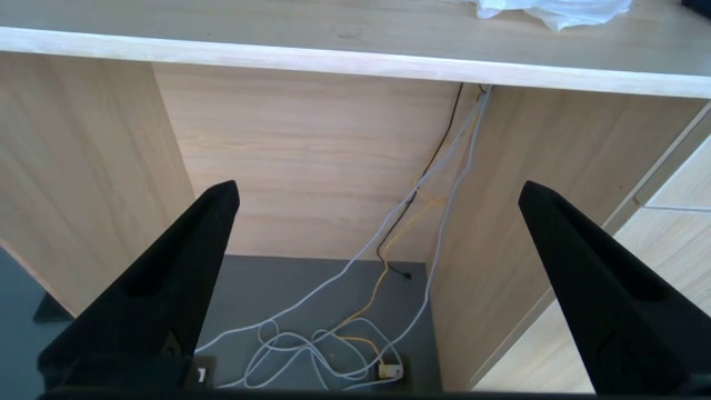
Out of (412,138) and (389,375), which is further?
(389,375)

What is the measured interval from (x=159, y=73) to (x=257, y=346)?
0.811 meters

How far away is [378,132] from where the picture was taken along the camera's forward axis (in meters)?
0.961

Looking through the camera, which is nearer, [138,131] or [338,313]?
[138,131]

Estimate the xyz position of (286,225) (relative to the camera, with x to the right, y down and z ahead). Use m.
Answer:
(-0.230, 0.061, 1.221)

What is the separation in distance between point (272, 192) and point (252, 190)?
0.059 meters

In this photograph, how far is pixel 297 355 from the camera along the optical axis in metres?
1.134

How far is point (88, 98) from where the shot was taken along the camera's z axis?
0.636 m

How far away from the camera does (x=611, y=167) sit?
49.2cm

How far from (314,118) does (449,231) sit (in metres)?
0.510

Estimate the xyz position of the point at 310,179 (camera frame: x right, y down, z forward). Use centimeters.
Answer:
(-13.2, -7.9, 107.6)

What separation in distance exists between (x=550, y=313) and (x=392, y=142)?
0.554 meters

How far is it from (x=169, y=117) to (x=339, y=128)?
16.87 inches

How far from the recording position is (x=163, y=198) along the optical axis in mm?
918

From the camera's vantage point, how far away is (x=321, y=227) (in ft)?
4.014

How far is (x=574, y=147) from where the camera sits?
0.565 m

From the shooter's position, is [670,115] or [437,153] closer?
[670,115]

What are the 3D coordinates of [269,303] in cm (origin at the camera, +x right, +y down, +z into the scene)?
(-28.8, 32.4, 122.9)

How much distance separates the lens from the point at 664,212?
44.9cm

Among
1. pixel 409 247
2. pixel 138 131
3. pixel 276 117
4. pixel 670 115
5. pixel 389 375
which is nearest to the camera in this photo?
pixel 670 115

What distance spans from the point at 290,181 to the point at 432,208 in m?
0.440

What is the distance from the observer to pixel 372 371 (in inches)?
43.65

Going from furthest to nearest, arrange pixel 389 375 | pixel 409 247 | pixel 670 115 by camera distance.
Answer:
pixel 409 247, pixel 389 375, pixel 670 115
